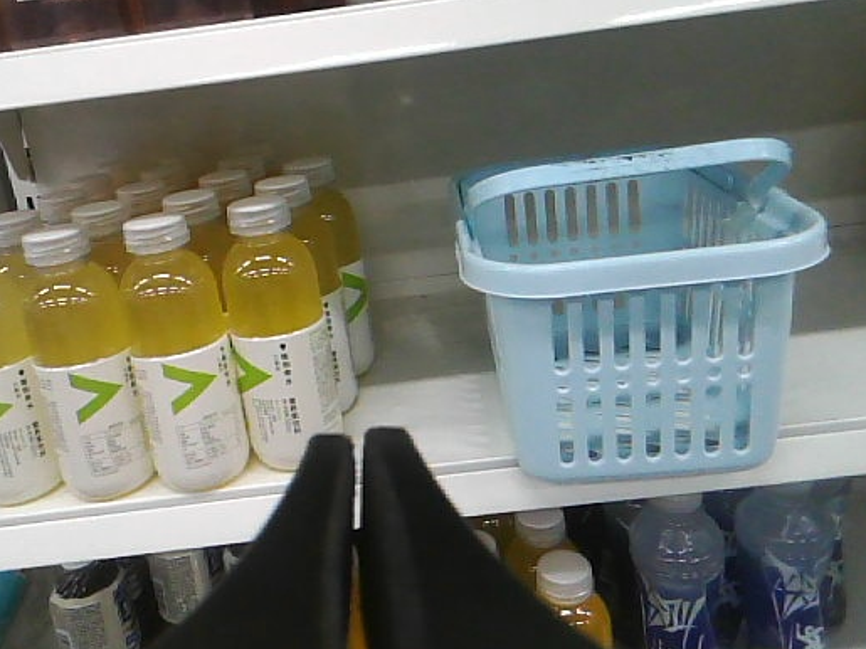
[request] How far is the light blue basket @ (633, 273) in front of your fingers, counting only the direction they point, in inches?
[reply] Approximately 11.8in.
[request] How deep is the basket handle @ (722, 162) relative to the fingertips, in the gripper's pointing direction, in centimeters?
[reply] Around 32.2cm to go.
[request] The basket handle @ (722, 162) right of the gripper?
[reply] Yes.
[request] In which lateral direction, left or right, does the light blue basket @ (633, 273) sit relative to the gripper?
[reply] I'd say right.
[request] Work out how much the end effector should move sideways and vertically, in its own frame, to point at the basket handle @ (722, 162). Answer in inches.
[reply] Go 7.8in right and 1.2in down.
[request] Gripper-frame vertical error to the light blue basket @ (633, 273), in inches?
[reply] It's 3.3in down.
